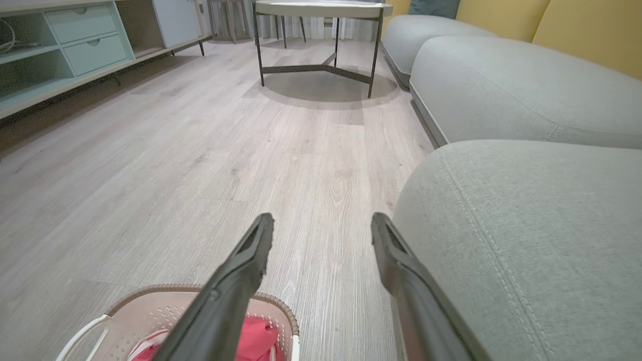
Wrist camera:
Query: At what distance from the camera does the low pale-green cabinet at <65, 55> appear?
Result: approximately 115.9 cm
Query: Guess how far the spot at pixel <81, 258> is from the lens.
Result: approximately 60.8 cm
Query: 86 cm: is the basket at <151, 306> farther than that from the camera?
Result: nope
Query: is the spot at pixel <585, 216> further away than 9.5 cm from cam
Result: yep
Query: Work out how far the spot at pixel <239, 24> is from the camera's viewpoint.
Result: approximately 311.2 cm
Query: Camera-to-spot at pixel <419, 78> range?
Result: approximately 127.7 cm
